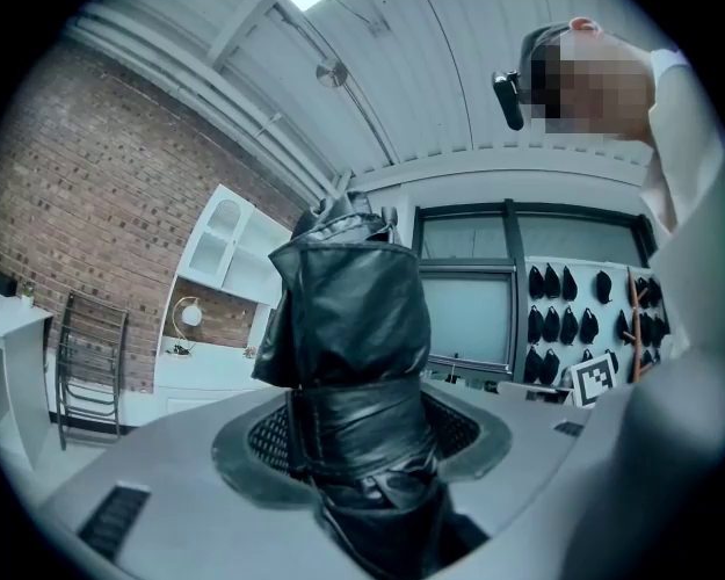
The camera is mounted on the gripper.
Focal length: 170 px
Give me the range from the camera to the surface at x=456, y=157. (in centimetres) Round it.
Maybe 113cm.
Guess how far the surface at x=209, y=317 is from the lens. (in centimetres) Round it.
Somewhere near 106cm.
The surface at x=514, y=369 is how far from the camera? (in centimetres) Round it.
About 82cm from the camera.
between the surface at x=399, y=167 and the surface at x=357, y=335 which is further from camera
The surface at x=399, y=167 is further away.
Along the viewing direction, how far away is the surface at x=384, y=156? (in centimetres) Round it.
Looks like 140cm.
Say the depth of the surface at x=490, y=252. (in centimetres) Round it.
Approximately 123cm.
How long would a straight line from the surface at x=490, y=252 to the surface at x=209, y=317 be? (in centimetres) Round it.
Roughly 226cm.
